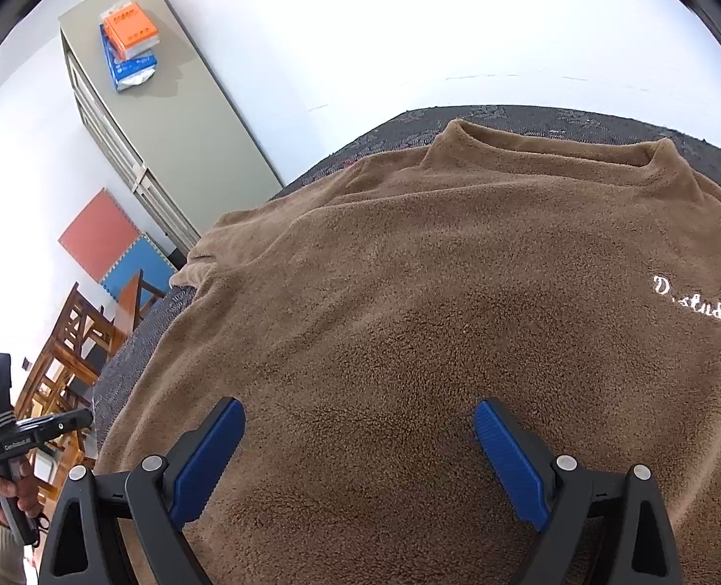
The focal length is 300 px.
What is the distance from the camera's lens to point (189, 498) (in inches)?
2.33

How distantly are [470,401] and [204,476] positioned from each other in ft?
0.35

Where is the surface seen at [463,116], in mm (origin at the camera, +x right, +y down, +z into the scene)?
(189, -325, 468)

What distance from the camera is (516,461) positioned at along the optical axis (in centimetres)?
7.1

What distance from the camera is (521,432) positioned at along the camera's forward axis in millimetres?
80

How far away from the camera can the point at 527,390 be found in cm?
10.8

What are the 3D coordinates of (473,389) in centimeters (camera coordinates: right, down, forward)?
(4.9, 4.1, 12.0)

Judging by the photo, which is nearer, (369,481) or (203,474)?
(203,474)

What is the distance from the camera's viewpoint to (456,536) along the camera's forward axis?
0.258ft

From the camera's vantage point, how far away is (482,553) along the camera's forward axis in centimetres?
7.0

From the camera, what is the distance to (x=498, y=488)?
0.09 meters

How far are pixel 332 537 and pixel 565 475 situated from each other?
91 mm

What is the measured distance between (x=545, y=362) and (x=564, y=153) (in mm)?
241

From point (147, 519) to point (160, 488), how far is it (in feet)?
0.05

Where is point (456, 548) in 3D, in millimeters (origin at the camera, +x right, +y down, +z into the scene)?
(35, 90, 75)

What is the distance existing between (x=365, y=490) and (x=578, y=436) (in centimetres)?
8.9

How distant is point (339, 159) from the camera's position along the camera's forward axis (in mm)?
452

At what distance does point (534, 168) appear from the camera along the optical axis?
219mm

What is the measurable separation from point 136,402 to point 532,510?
254 millimetres

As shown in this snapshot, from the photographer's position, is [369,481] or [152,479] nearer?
[152,479]
